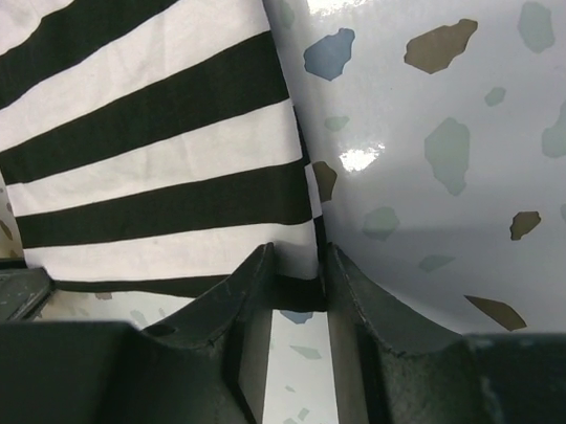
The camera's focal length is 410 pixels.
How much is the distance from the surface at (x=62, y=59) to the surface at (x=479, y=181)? 16.5 centimeters
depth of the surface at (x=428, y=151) 11.7 centimeters
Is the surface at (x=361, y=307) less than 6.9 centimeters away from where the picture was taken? No
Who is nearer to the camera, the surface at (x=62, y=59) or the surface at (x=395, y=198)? The surface at (x=395, y=198)
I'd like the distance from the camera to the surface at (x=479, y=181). 11.3 centimeters
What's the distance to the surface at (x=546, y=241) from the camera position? 10.9 centimeters
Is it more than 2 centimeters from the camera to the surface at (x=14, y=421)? Yes
